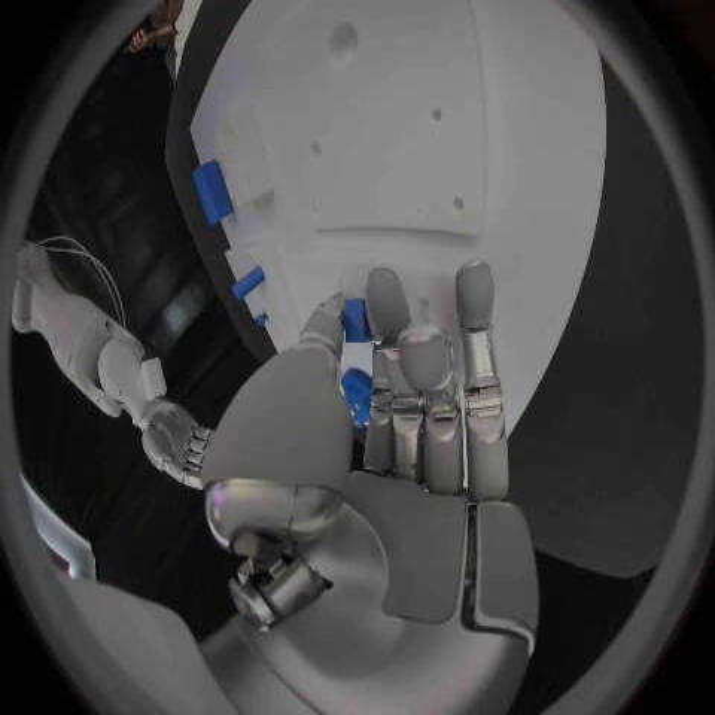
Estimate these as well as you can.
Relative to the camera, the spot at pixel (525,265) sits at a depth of 0.070 meters.
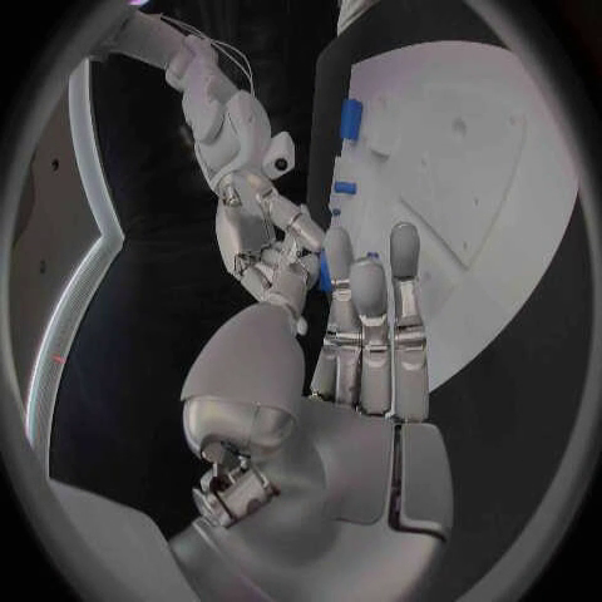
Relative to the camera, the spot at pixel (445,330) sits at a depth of 0.132 meters.
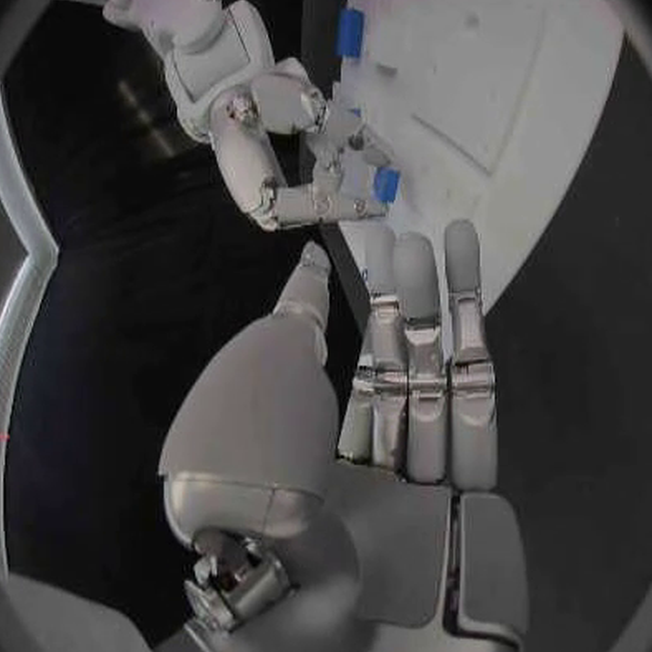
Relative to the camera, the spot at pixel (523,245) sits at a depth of 0.114 meters.
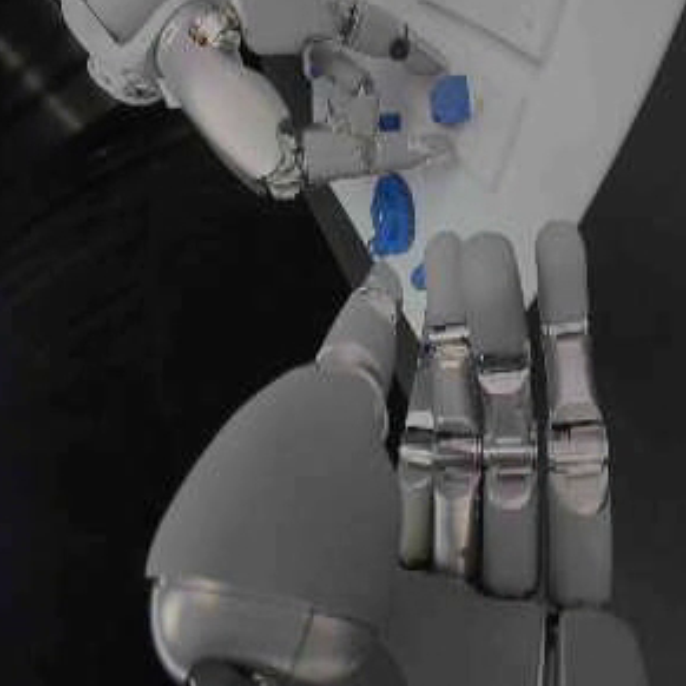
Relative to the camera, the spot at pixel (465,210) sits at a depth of 0.209 meters.
